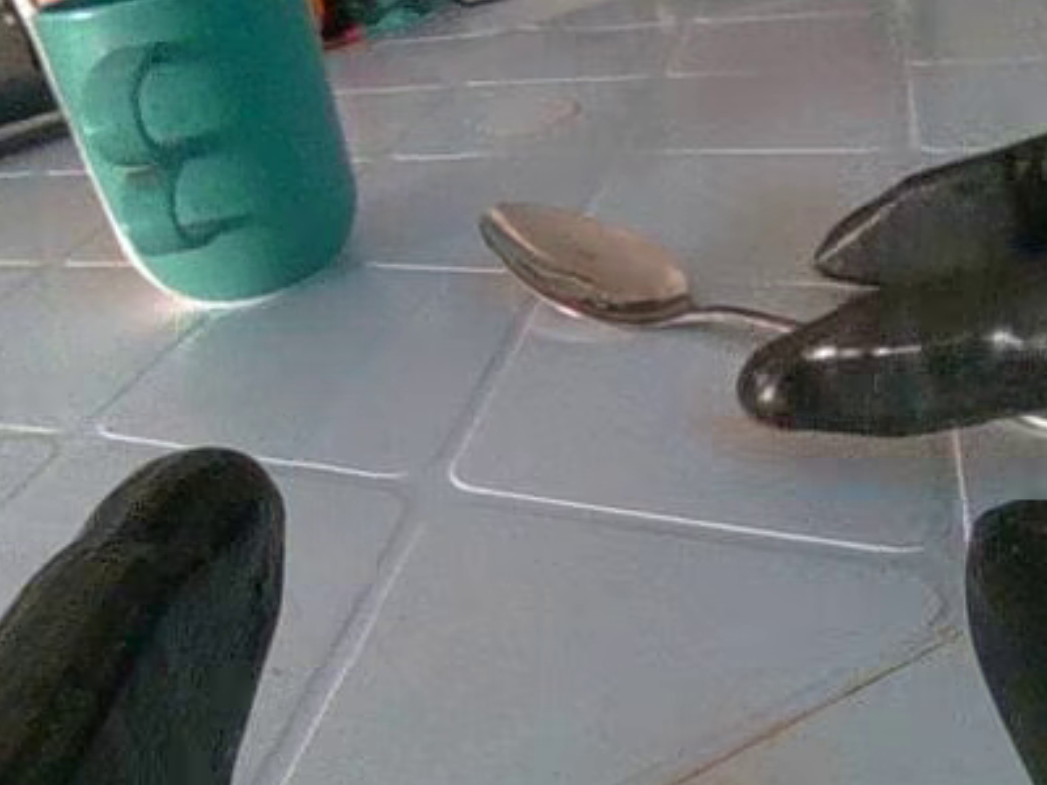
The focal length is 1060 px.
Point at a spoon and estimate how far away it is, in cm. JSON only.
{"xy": [600, 273], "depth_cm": 27.6}
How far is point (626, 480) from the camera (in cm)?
22.2
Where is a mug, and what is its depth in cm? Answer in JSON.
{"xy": [187, 71], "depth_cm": 28.0}
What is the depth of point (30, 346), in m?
0.339
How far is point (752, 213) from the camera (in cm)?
33.1
